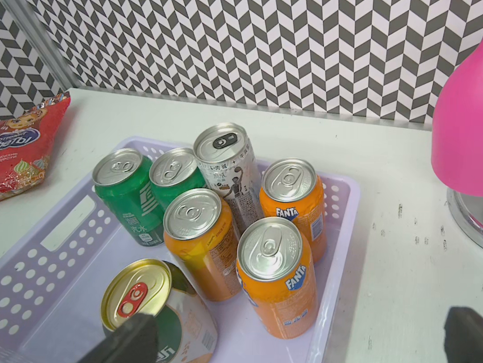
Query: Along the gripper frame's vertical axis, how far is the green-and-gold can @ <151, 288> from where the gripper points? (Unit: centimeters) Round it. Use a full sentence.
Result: The TCP, moving up or down in the end effector's frame to center on the green-and-gold can @ <151, 288>, needs to go 11cm down.
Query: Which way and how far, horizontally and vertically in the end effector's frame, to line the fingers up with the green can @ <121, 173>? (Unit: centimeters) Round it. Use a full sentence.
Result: The alignment correction needed for the green can @ <121, 173> in the gripper's own frame is 18cm to the left and 8cm down.
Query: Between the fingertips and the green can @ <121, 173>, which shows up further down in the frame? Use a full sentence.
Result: The fingertips are further down in the frame.
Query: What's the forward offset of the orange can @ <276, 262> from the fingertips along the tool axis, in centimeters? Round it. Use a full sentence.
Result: Along the tool axis, the orange can @ <276, 262> sits beyond the tool tip by 11cm.
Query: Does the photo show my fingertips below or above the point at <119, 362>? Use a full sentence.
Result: The fingertips appear above the point at <119, 362> in the photo.
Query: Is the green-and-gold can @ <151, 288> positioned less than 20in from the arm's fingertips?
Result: Yes
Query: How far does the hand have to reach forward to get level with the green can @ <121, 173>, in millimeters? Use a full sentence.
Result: Measured along the approach axis, the fingertips are short of the green can @ <121, 173> by 218mm.
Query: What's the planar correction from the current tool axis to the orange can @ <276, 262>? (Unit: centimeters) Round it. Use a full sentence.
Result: To center the orange can @ <276, 262> on the tool axis, the gripper moves 1cm to the left and 9cm down.
